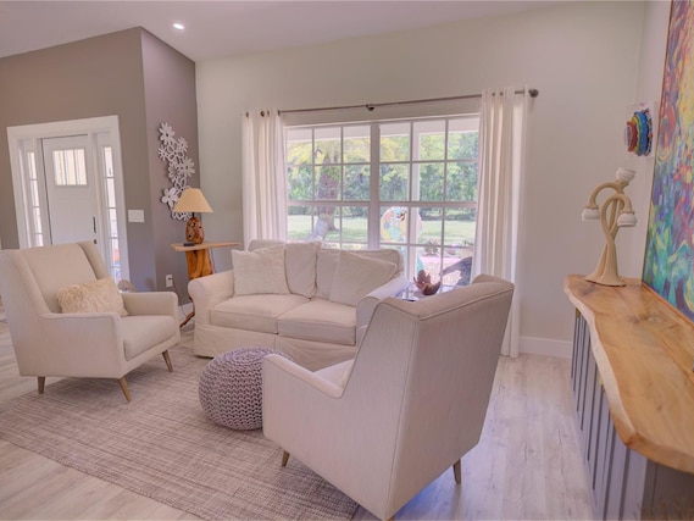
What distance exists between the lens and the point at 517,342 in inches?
132

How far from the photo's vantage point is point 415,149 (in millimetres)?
3635

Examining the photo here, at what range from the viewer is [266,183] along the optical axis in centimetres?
411

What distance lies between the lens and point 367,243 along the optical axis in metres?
3.94

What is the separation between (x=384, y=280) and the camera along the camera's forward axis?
3.14 metres

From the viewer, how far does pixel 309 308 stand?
3.09 m

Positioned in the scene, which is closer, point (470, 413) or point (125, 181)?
point (470, 413)

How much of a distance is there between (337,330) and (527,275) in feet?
5.48

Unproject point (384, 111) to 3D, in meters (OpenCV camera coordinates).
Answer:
(0.33, -1.32, 3.66)

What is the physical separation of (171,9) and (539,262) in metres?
3.69

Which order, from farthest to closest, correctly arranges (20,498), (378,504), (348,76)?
(348,76)
(20,498)
(378,504)

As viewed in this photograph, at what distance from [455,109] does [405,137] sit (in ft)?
1.55

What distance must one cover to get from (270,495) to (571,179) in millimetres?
2965

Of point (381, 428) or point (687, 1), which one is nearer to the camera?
point (381, 428)

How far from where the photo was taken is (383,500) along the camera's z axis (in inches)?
55.4

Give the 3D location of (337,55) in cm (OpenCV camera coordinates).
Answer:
(-9, -187, 376)

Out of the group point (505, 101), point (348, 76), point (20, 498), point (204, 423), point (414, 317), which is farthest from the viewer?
point (348, 76)

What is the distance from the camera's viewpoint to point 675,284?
170cm

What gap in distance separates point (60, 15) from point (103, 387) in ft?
10.6

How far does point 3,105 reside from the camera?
458 cm

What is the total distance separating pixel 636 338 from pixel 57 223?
5.41 m

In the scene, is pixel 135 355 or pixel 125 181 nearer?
pixel 135 355

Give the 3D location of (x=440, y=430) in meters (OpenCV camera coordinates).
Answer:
(0.34, 0.62, 1.52)
